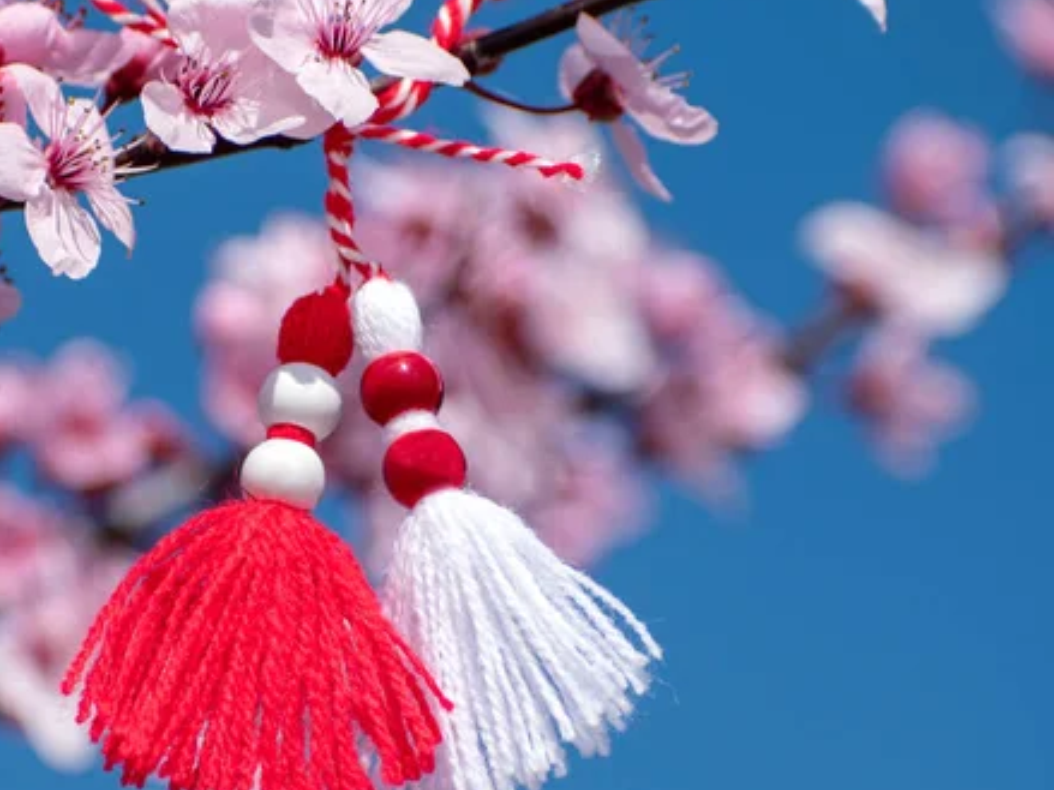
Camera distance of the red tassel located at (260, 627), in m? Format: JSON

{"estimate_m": 0.238}

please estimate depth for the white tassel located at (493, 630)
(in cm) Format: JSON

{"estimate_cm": 24.1}

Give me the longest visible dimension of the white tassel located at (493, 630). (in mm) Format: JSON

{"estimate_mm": 54}

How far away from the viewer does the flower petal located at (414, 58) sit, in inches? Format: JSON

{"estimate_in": 9.8}

